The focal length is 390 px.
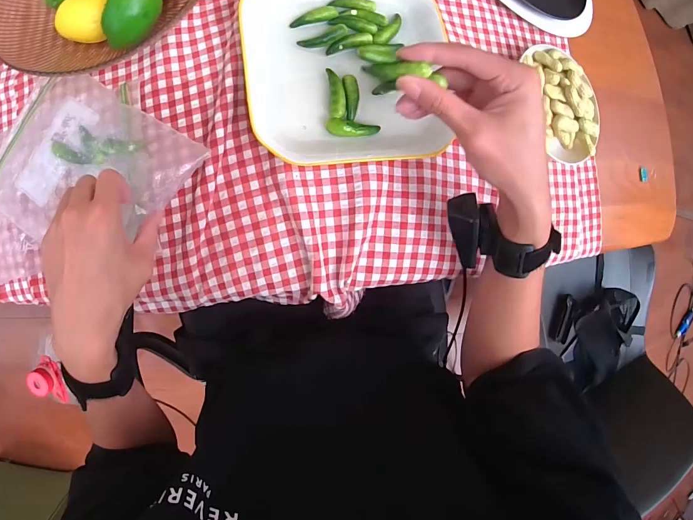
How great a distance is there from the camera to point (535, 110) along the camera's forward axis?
21.8cm

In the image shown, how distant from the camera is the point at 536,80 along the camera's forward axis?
0.691ft

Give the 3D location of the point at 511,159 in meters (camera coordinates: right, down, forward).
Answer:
(0.110, -0.062, 0.228)

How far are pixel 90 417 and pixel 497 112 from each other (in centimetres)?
41.3

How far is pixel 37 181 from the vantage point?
0.287 metres

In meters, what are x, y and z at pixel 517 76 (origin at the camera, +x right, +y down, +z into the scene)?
(0.115, -0.111, 0.207)

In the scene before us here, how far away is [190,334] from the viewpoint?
543mm

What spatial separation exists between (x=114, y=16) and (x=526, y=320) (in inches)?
18.73

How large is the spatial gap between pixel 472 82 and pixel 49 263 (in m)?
0.337

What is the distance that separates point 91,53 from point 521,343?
20.80 inches

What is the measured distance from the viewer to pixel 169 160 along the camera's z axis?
0.325m

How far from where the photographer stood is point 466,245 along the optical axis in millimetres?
333

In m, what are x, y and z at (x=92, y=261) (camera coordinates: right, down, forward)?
(-0.169, 0.003, 0.217)

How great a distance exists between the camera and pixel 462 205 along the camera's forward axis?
314 mm

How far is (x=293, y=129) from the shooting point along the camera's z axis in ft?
1.096

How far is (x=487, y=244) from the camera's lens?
315 mm

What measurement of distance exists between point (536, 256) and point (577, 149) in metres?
0.227
